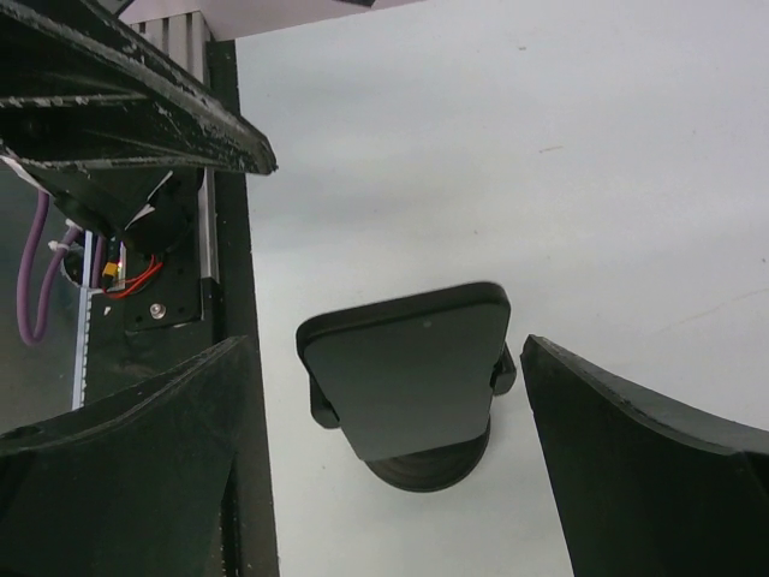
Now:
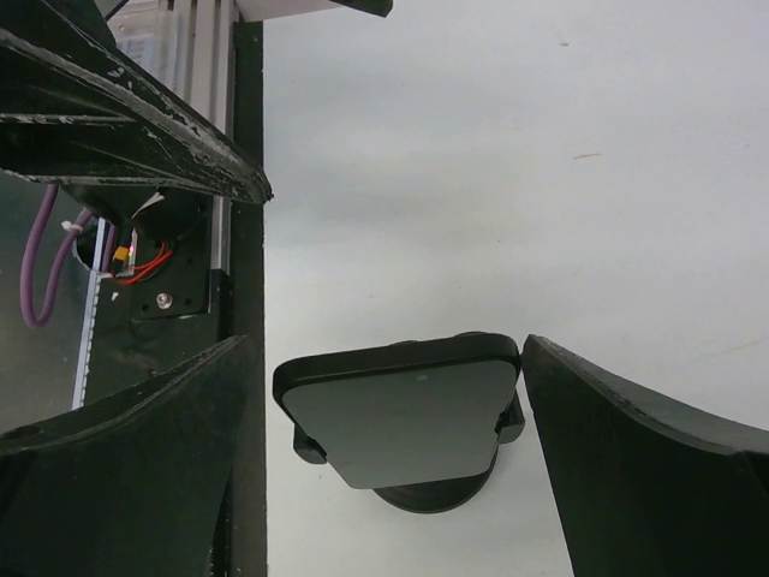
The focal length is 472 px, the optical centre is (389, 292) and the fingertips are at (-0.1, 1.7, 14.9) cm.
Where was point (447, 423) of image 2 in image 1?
[446, 377]
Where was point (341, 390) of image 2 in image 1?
[355, 344]
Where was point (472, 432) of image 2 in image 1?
[470, 385]
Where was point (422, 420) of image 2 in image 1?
[424, 374]
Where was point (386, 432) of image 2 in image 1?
[392, 389]
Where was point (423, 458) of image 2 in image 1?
[424, 420]
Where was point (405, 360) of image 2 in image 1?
[412, 308]
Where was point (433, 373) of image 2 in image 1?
[436, 319]
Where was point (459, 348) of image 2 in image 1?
[459, 294]
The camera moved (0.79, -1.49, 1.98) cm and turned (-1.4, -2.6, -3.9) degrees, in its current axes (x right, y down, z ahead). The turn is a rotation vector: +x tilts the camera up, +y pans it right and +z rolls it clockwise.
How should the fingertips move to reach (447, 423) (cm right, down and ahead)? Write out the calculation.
In image 1: (446, 377)
Lens distortion: small
With the camera's turn undone = (446, 377) rotated by (1.4, 2.6, 3.9) degrees = (462, 370)
Shift in y = 370 - 423 = -53 px
Pixels from centre = 370 - 292 = 78 px
Depth = (focal length × move down - pixels from centre × move ahead) / shift = (472 × (-1.49) - 78 × 1.98) / (-53) = (-703.28 - 154.44) / (-53) = -857.72 / (-53) = 16.2 cm
Right of the camera = (x - centre x) × depth / focal length = (447 - 389) × 16.2 / 472 = 2.0 cm
Down from the camera = (y - centre y) × depth / focal length = (423 - 292) × 16.2 / 472 = 4.5 cm
From the fingertips = (right, down, depth) - fingertips = (2.0, 4.5, 16.2) - (-0.1, 1.7, 14.9) = (2.1, 2.8, 1.3) cm
If I closed now, would that point be between the fingertips? no
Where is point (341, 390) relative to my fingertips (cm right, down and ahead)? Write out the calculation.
In image 1: (355, 344)
Lens distortion: small
With the camera's turn undone = (355, 344) rotated by (1.4, 2.6, 3.9) degrees = (373, 331)
Shift in y = 331 - 390 = -59 px
Pixels from centre = 331 - 292 = 39 px
Depth = (focal length × move down - pixels from centre × move ahead) / shift = (472 × (-1.49) - 39 × 1.98) / (-59) = (-703.28 - 77.22) / (-59) = -780.5 / (-59) = 13.2 cm
Right of the camera = (x - centre x) × depth / focal length = (341 - 389) × 13.2 / 472 = -1.3 cm
Down from the camera = (y - centre y) × depth / focal length = (390 - 292) × 13.2 / 472 = 2.7 cm
From the fingertips = (right, down, depth) - fingertips = (-1.3, 2.7, 13.2) - (-0.1, 1.7, 14.9) = (-1.2, 1.0, -1.7) cm
If I closed now, would that point be between the fingertips? yes
